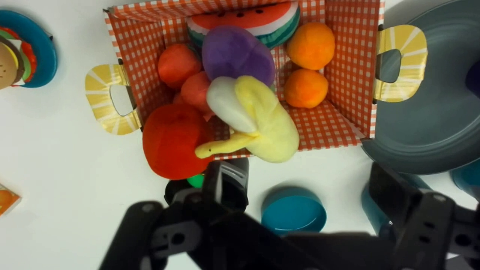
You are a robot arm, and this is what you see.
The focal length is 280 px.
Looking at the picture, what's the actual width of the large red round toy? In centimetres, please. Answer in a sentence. The physical width of the large red round toy comes out to 7.2 centimetres.
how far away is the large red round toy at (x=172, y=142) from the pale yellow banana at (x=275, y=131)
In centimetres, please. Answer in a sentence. A straight line from the pale yellow banana to the large red round toy would be 9.9 centimetres long.
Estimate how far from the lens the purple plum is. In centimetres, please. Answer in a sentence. Along the camera's viewing axis, the purple plum is 26.0 centimetres out.
